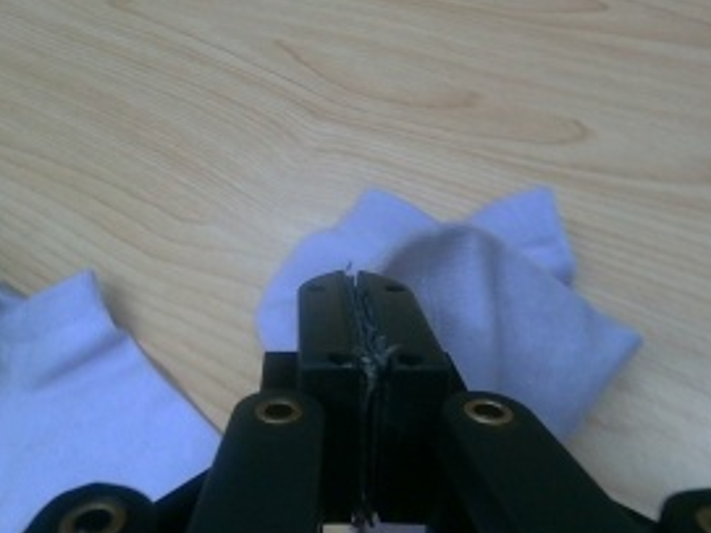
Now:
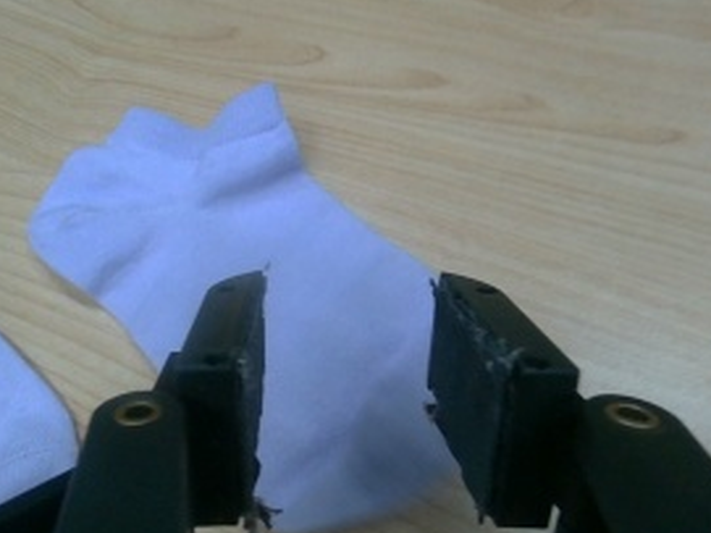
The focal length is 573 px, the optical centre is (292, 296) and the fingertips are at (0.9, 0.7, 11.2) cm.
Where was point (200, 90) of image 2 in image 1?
[438, 169]
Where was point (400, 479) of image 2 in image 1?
out of view
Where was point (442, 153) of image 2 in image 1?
out of view
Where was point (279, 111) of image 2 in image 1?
[555, 222]
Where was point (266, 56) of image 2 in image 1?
[513, 131]
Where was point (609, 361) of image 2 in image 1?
out of view
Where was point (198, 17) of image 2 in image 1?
[431, 78]
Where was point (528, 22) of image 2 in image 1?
out of view
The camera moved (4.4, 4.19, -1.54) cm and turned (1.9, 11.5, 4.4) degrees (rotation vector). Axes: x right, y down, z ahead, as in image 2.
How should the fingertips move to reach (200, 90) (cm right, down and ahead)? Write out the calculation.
Same point in image 1: (438, 169)
Lens distortion: small
With the camera's turn undone = (438, 169) rotated by (-1.9, -11.5, -4.4) degrees = (311, 186)
Disparity in x = 311 - 200 = 111 px
Pixels from centre = 311 - 292 = 19 px
Depth = (focal length · move right - pixels from centre · move ahead) / disparity = (573 · 4.4 - 19 · (-1.54)) / 111 = (2521.2 - (-29.26)) / 111 = 2550.46 / 111 = 23.0 cm
Right of the camera = (x - centre x) · depth / focal length = (200 - 292) · 23.0 / 573 = -3.7 cm
Down from the camera = (y - centre y) · depth / focal length = (90 - 296) · 23.0 / 573 = -8.3 cm
Offset = (right, down, depth) - fingertips = (-3.7, -8.3, 23.0) - (0.9, 0.7, 11.2) = (-4.6, -9.0, 11.8) cm
Would closing now pinch that exact spot? no
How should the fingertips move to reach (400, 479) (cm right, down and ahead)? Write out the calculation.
Same point in image 1: out of view, so can't triangulate
Depth ≈ 15.0 cm
Right of the camera = (x - centre x) · depth / focal length = (400 - 292) · 15.0 / 573 = 2.8 cm
Down from the camera = (y - centre y) · depth / focal length = (479 - 296) · 15.0 / 573 = 4.8 cm
Offset = (right, down, depth) - fingertips = (2.8, 4.8, 15.0) - (0.9, 0.7, 11.2) = (1.9, 4.1, 3.8) cm
Would closing now pinch that exact spot? no
